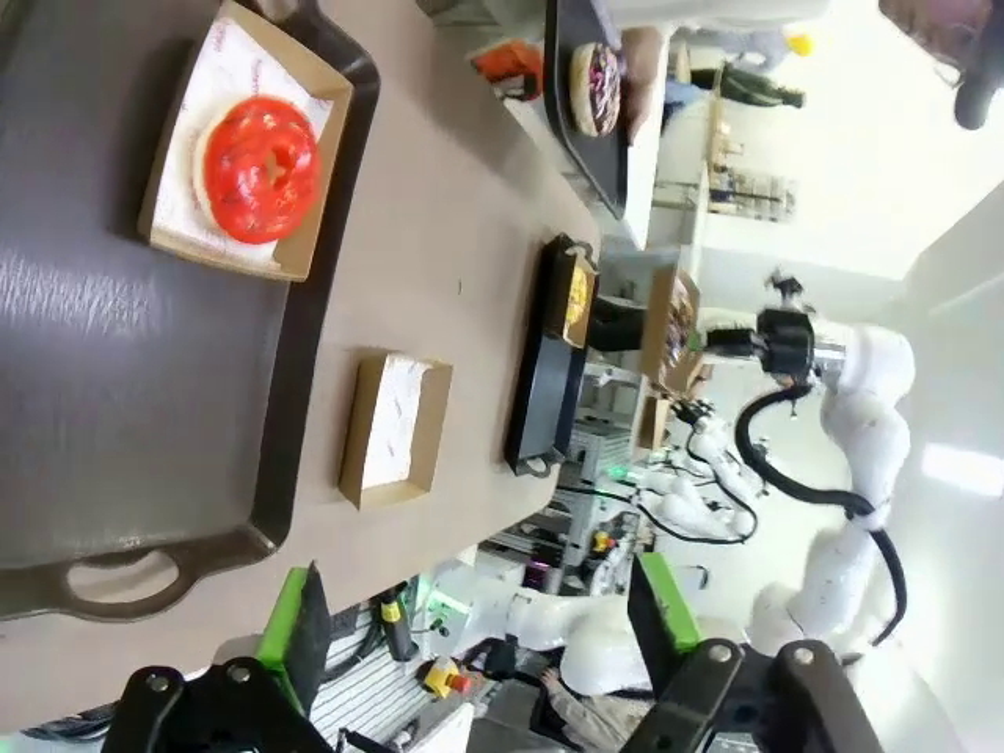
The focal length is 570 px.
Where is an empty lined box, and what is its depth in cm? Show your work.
Location: (396, 429)
Opposite edges: (382, 502), (407, 356)
Apparent span = √((407 - 382)² + (502 - 356)²) = 148 px
Actual span ≈ 14.7 cm
Distance from the camera = focal length × actual span / apparent span = 570 × 14.7 / 148 = 56.6 cm
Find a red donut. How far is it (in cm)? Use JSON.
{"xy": [259, 165], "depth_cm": 29.7}
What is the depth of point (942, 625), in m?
2.091
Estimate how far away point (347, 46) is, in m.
0.357
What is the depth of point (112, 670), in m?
0.285
